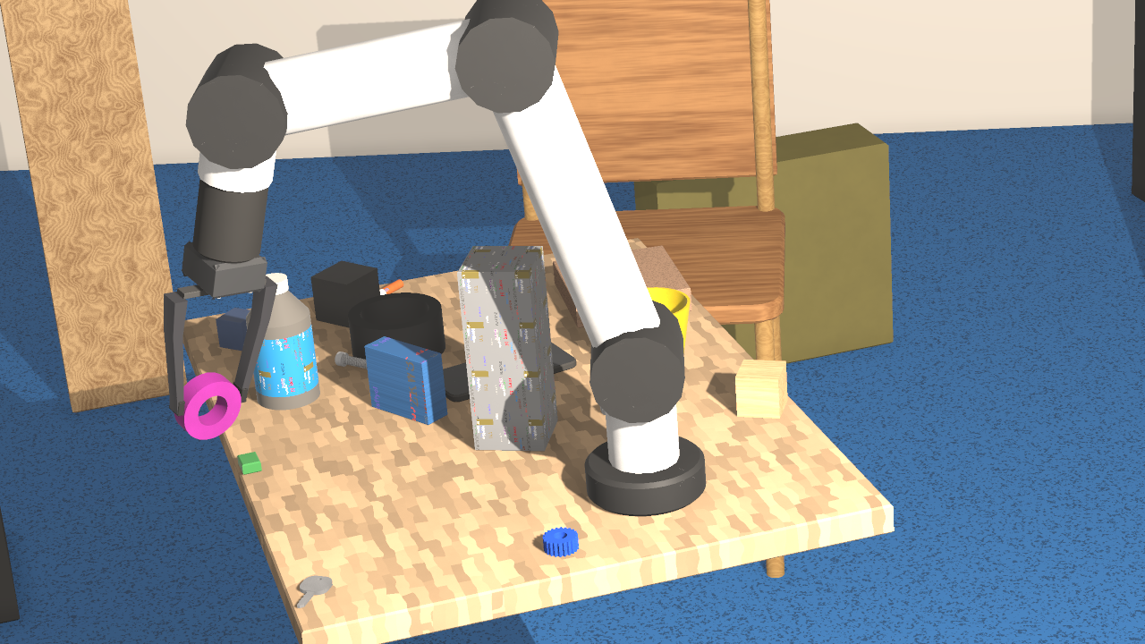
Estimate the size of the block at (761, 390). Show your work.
Physical size ≈ 5.8 cm
Opposite edges: (761, 360), (761, 417)
Apparent size = 417 - 360 = 57 px
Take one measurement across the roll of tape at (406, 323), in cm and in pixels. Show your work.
Physical size ≈ 10.1 cm
Opposite edges: (349, 328), (442, 321)
Apparent size = sqrt((442 - 349)^2 + (328 - 321)^2) = 93 px
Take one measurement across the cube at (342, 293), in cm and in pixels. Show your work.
Physical size ≈ 7.5 cm
Opposite edges: (313, 297), (379, 289)
Apparent size = sqrt((379 - 313)^2 + (297 - 289)^2) = 66 px
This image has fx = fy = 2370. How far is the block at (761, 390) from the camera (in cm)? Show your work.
Distance from the camera = focal length * physical size / apparent size = 2370 * 5.8 / 57 = 241.2 cm
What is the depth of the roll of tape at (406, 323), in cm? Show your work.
Distance from the camera = focal length * physical size / apparent size = 2370 * 10.1 / 93 = 257.4 cm
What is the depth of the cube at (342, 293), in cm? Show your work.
Distance from the camera = focal length * physical size / apparent size = 2370 * 7.5 / 66 = 269.3 cm
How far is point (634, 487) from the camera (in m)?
2.214
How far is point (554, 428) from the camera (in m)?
2.413
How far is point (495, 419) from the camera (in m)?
2.365
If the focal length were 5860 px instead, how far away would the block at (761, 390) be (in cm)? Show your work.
Distance from the camera = focal length * physical size / apparent size = 5860 * 5.8 / 57 = 596.3 cm
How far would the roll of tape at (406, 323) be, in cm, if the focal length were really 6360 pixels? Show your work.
Distance from the camera = focal length * physical size / apparent size = 6360 * 10.1 / 93 = 690.7 cm
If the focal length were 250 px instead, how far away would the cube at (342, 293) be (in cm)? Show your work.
Distance from the camera = focal length * physical size / apparent size = 250 * 7.5 / 66 = 28.4 cm
